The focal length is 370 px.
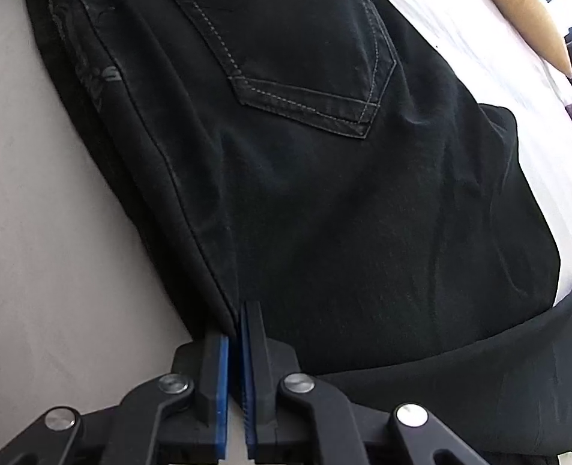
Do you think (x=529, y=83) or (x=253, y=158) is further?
(x=529, y=83)

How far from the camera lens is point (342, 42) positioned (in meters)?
0.181

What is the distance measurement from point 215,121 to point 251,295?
7.0 centimetres

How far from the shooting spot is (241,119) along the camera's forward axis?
0.489ft

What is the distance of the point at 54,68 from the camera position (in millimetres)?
124

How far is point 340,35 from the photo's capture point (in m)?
0.181

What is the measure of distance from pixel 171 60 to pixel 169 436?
0.467ft

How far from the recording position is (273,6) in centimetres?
17.1

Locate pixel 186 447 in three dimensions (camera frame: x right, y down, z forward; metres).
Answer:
(-0.018, 0.043, 0.063)

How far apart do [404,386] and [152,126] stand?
5.53 inches

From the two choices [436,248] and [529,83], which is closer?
[436,248]

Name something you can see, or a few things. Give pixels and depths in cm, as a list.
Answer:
- jeans (290, 100): 16.2 cm

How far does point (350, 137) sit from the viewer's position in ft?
0.556

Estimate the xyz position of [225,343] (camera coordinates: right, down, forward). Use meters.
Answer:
(-0.016, 0.031, 0.098)

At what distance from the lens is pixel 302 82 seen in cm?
16.7

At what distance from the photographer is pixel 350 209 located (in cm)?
15.7

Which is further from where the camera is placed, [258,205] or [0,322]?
[258,205]

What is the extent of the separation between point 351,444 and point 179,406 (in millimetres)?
36
